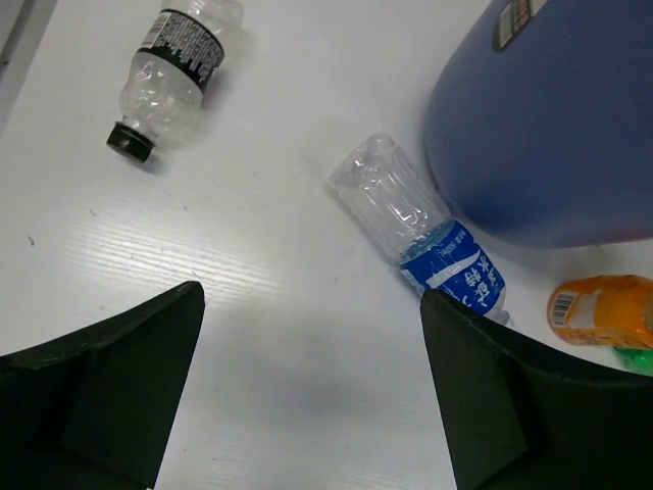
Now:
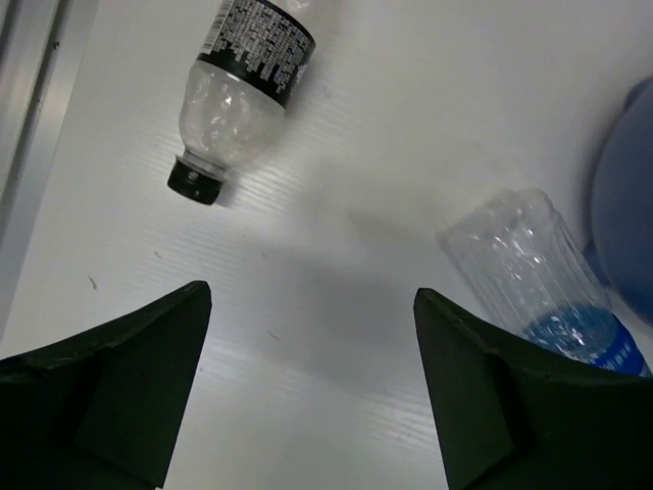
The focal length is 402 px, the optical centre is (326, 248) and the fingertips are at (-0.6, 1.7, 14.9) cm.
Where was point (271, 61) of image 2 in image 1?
[197, 59]
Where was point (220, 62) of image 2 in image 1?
[160, 53]
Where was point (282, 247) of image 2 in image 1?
[200, 202]
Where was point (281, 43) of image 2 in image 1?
[203, 48]
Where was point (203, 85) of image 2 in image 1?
[145, 67]
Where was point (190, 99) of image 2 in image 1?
[133, 76]
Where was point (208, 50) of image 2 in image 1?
[149, 45]
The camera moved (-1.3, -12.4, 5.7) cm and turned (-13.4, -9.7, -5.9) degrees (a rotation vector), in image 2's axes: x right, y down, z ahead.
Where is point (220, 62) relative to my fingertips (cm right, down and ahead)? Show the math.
Same point in image 1: (160, 53)
Lens distortion: small
Corrected for the turn = (160, 53) rotated by (13.4, 9.7, 5.9) degrees = (243, -81)
Parallax in y = -81 − 62 = -143 px
Pixels from centre = -81 − 248 = -329 px
Depth = (focal length × move down − pixels from centre × move ahead) ÷ parallax = (402 × (-12.4) − (-329) × 5.7) ÷ (-143) = (-4984.8 − (-1875.3)) ÷ (-143) = -3109.5 ÷ (-143) = 21.7 cm
Right of the camera = (x − centre x) × depth ÷ focal length = (220 − 326) × 21.7 ÷ 402 = -5.7 cm
Down from the camera = (y − centre y) × depth ÷ focal length = (62 − 248) × 21.7 ÷ 402 = -10.0 cm
Offset = (right, down, depth) − fingertips = (-5.7, -10.0, 21.7) − (-0.6, 1.7, 14.9) = (-5.1, -11.7, 6.8) cm
If I closed now, would that point be between the fingertips? no
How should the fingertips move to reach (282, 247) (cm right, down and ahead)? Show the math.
Same point in image 1: (200, 202)
Lens distortion: small
Corrected for the turn = (200, 202) rotated by (13.4, 9.7, 5.9) degrees = (277, 96)
Parallax in y = 96 − 247 = -151 px
Pixels from centre = 96 − 248 = -152 px
Depth = (focal length × move down − pixels from centre × move ahead) ÷ parallax = (402 × (-12.4) − (-152) × 5.7) ÷ (-151) = (-4984.8 − (-866.4)) ÷ (-151) = -4118.4 ÷ (-151) = 27.3 cm
Right of the camera = (x − centre x) × depth ÷ focal length = (282 − 326) × 27.3 ÷ 402 = -3.0 cm
Down from the camera = (y − centre y) × depth ÷ focal length = (247 − 248) × 27.3 ÷ 402 = -0.1 cm
Offset = (right, down, depth) − fingertips = (-3.0, -0.1, 27.3) − (-0.6, 1.7, 14.9) = (-2.4, -1.8, 12.4) cm
If I closed now, would that point be between the fingertips? no
